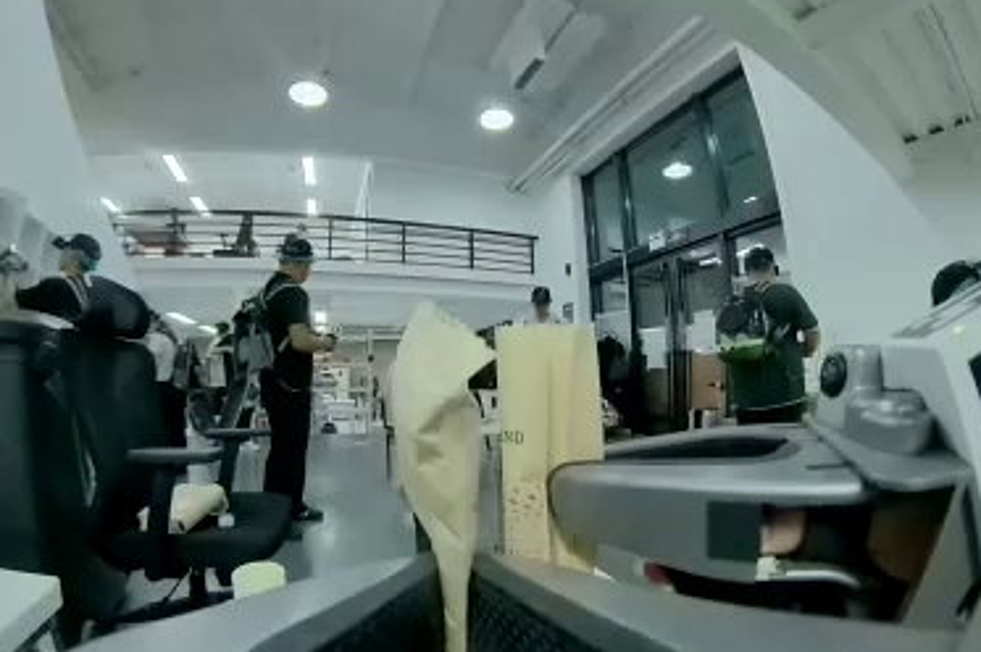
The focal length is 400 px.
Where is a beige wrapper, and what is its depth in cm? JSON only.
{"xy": [548, 366], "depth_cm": 15.2}
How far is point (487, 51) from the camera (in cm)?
488.2
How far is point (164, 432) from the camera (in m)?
1.24
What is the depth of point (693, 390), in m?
4.49
